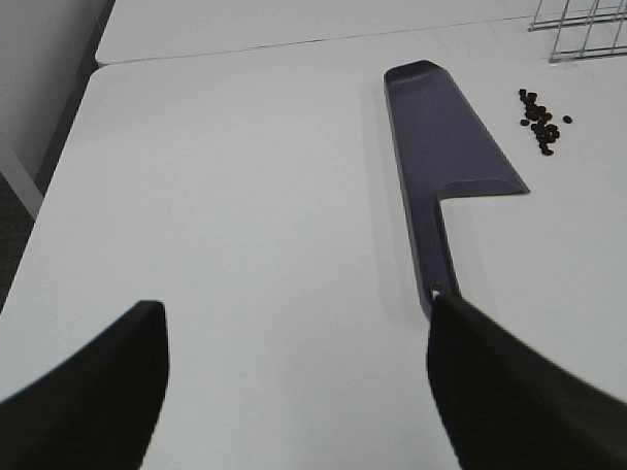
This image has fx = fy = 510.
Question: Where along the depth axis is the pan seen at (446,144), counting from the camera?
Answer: 0.531 m

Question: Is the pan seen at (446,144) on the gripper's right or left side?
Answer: right

